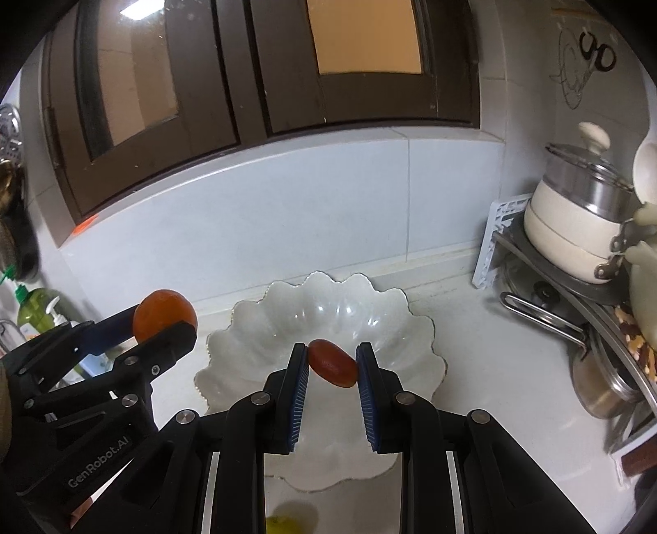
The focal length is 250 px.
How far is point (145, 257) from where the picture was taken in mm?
304

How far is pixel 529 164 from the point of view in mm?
320

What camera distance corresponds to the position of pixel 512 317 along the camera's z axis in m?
0.342

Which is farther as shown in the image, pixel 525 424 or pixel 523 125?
pixel 523 125

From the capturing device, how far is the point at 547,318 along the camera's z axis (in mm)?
250

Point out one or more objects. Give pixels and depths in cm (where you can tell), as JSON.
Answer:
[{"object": "lidded white pot", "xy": [575, 214]}, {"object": "small reddish oval fruit", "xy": [333, 364], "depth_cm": 11.4}, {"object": "orange", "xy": [164, 314], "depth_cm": 12.2}]

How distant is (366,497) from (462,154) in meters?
0.455

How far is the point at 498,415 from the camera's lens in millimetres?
234

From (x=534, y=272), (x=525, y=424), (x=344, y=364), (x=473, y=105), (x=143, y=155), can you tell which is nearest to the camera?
(x=344, y=364)

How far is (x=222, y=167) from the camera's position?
0.884 feet

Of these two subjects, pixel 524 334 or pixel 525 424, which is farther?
pixel 524 334

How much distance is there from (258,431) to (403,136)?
0.347 meters

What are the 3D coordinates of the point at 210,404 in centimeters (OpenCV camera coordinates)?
(-13.8, 13.8, 23.9)

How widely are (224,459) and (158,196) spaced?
327 millimetres

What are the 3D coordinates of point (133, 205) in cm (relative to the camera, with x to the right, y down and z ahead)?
(-27.1, -10.5, 25.4)

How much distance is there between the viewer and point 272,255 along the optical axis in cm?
35.4

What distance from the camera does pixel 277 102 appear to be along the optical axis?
0.275m

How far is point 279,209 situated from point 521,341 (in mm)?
407
